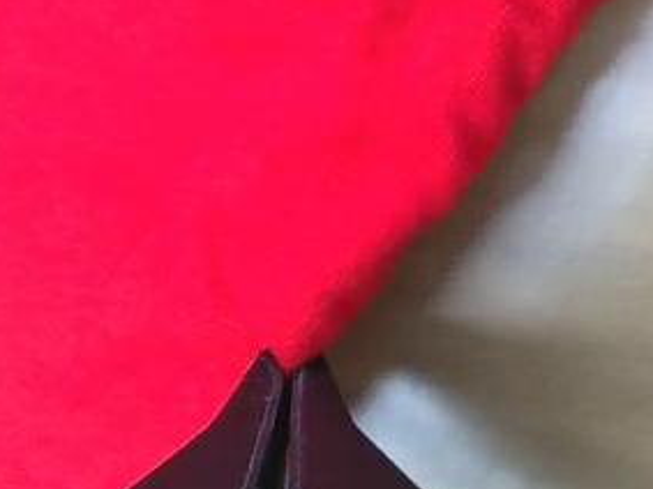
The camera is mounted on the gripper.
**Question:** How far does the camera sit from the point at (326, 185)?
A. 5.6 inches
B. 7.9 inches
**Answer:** A.

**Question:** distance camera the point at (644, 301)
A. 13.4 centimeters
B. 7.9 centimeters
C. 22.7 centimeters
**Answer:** A.

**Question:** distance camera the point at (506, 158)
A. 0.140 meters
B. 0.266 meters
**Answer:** A.

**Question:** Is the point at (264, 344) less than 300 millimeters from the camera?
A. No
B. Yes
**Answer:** B.

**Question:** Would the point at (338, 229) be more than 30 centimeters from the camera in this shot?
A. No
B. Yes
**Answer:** A.

